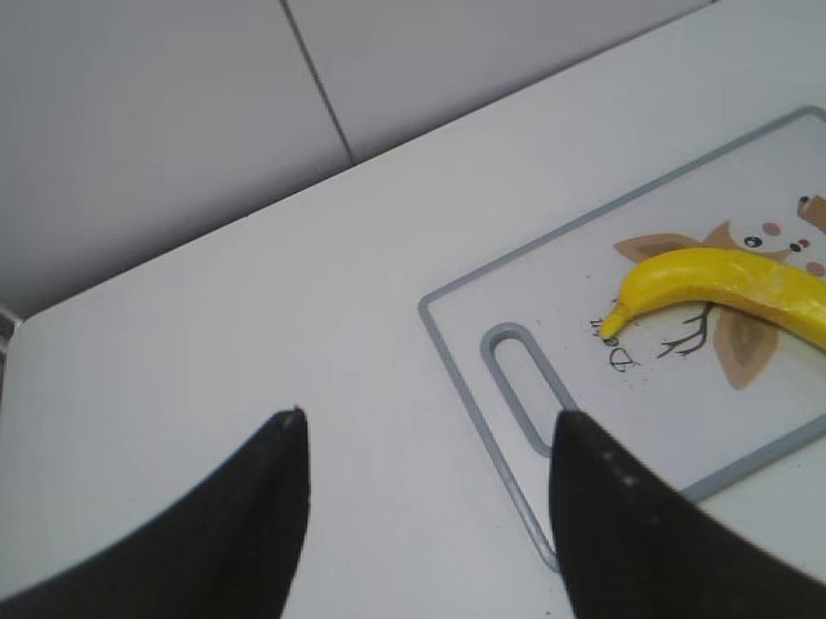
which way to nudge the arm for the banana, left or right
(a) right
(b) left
(a) right
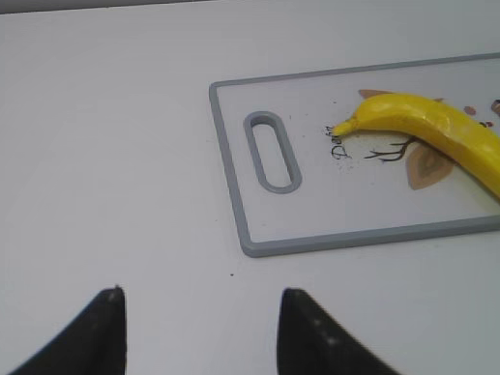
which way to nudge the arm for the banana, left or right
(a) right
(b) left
(a) right
